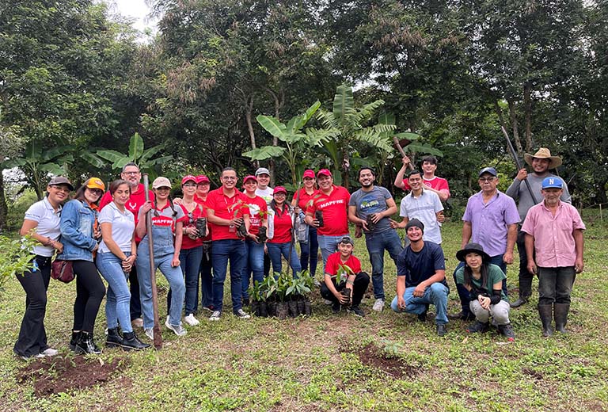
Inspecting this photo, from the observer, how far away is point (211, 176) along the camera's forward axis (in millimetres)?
17156

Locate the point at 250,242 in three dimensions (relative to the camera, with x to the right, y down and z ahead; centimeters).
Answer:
(-65, 45, 508)

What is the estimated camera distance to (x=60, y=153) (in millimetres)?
12633

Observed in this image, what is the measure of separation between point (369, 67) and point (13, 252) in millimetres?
10879

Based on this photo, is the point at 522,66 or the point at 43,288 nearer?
the point at 43,288

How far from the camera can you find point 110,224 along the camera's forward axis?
3875 millimetres

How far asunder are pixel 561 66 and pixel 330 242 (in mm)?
9227

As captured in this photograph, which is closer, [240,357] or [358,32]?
[240,357]

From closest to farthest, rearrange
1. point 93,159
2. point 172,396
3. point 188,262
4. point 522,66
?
point 172,396, point 188,262, point 522,66, point 93,159

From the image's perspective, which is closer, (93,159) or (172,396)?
(172,396)

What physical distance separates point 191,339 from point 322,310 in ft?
5.36

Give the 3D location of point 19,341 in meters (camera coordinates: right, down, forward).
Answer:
(-2.62, 1.25, 3.82)

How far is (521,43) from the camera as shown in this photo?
10891 millimetres

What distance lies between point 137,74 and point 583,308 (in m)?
13.5

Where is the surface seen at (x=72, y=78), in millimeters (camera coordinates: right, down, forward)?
(-6978, -3829, 12539)

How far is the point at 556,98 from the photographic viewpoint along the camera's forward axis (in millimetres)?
12219

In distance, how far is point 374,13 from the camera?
10727 mm

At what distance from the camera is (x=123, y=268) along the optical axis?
4047 millimetres

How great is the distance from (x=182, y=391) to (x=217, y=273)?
179 cm

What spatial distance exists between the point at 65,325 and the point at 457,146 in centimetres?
1335

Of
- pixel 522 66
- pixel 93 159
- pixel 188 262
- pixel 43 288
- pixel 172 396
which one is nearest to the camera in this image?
pixel 172 396

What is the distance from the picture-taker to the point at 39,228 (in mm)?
3691

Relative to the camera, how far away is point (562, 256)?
402cm
